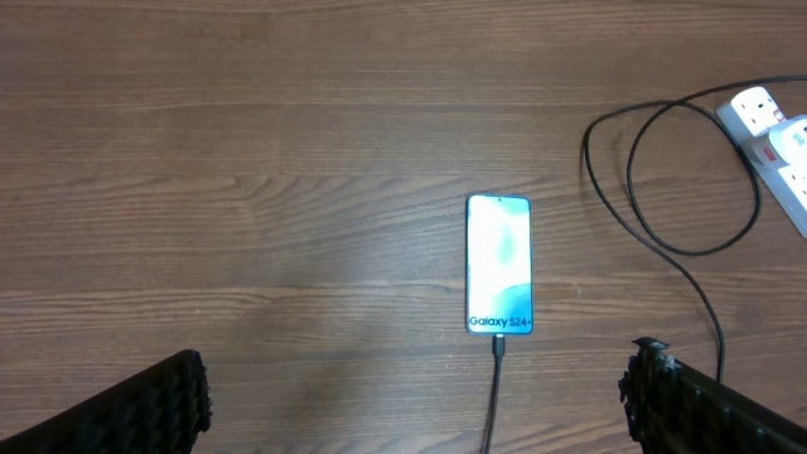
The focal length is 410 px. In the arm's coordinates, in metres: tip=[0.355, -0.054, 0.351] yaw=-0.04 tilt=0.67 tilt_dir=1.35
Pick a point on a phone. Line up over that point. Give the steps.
Phone: pixel (499, 244)
Spot straight below the gripper: (356, 323)
Offset right in the picture ≈ 0.159 m
Offset up in the picture ≈ 0.089 m
Picture right, in the arm's axes = (cos(yaw), sin(yaw)) = (cos(-0.04), sin(-0.04)) = (0.999, -0.040)
Picture up, in the arm's axes = (-sin(yaw), cos(yaw)) = (0.040, 0.999)
Move = offset right · picture right + offset up · picture up = 0.159 · (0.999, -0.040) + 0.089 · (0.040, 0.999) = (0.162, 0.083) m
New position = tip + move = (0.355, -0.054) + (0.162, 0.083) = (0.517, 0.029) m
Distance to move = √(0.162² + 0.083²) = 0.182 m
Lined up to begin with (within 0.02 m)? 0.182 ≥ 0.02, so no
